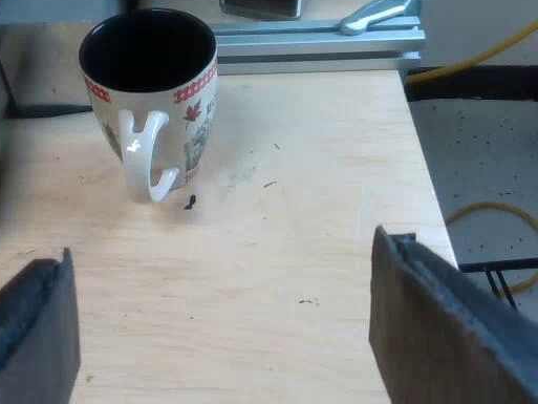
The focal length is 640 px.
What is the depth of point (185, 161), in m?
0.408
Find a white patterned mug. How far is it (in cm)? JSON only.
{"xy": [150, 101], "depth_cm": 35.6}
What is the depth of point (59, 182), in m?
0.449
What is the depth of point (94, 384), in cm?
34.5
